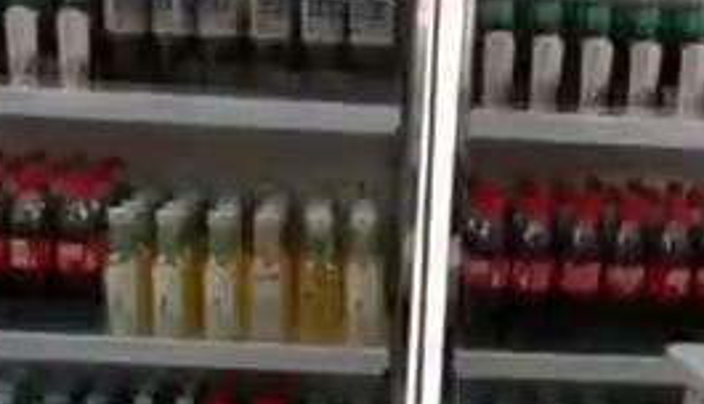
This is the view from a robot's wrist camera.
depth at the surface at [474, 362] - 1.28 meters
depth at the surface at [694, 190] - 1.48 meters
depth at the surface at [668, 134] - 1.30 meters
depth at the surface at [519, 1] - 1.33 meters
